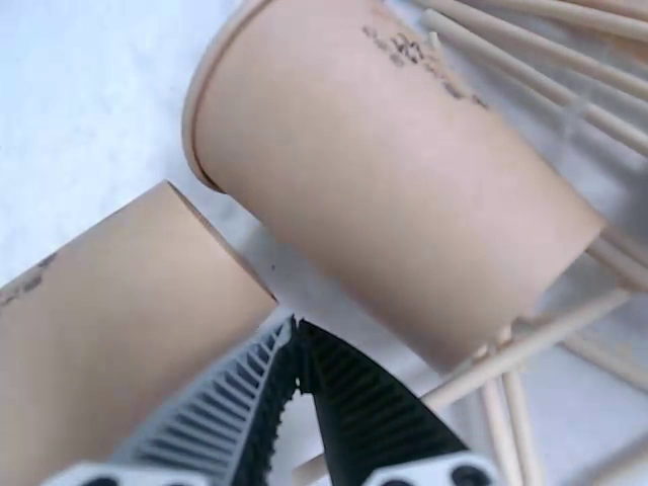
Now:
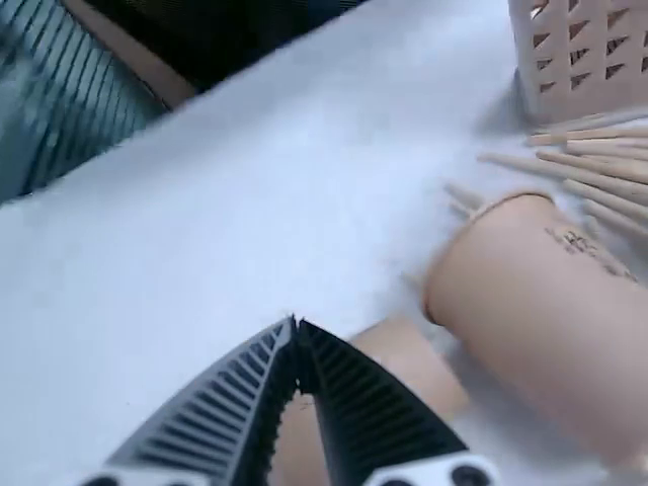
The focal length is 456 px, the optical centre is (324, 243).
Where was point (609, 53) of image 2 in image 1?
out of view
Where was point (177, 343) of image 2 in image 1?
out of view
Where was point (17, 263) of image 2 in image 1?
out of view
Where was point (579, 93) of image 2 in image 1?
out of view
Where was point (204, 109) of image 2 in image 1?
out of view
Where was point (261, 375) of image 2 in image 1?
on the gripper
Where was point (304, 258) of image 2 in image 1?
[55, 115]
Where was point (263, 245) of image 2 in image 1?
out of view
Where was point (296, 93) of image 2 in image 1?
out of view
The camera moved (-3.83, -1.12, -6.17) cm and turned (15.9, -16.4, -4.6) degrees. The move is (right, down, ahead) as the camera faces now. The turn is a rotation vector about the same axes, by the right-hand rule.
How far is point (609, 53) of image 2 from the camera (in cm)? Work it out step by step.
In image 1: out of view, so can't triangulate
Depth ≈ 21.1 cm
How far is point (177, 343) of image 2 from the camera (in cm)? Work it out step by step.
In image 1: out of view, so can't triangulate
Depth ≈ 30.9 cm
